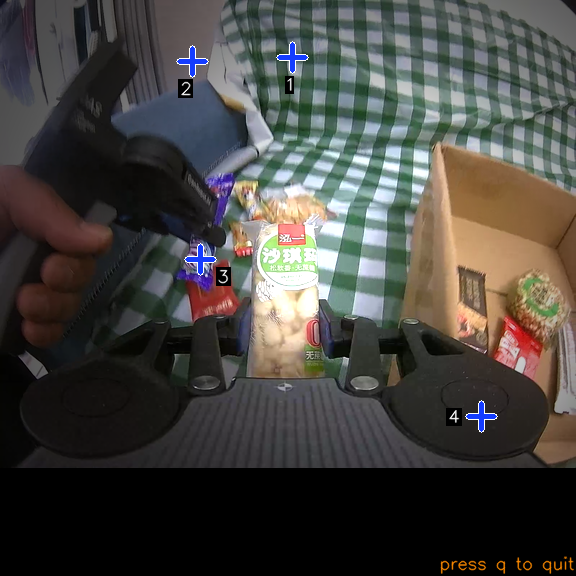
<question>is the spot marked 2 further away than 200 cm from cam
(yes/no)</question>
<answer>no</answer>
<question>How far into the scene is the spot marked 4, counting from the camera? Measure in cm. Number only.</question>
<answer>3.6</answer>
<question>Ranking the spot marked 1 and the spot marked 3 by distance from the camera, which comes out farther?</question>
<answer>spot marked 1</answer>
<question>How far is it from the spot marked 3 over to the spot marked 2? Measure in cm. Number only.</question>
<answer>85.2</answer>
